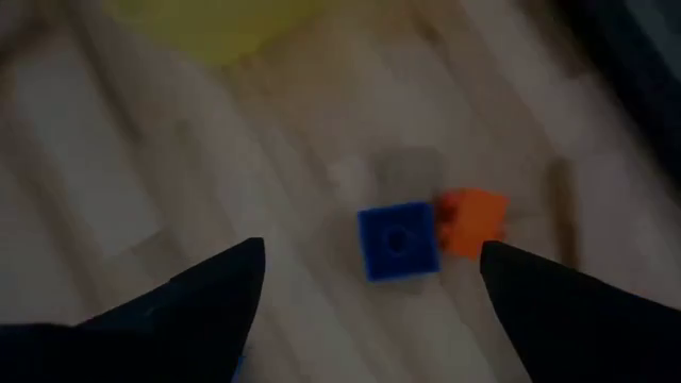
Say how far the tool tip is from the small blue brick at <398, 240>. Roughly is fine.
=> roughly 0.05 m
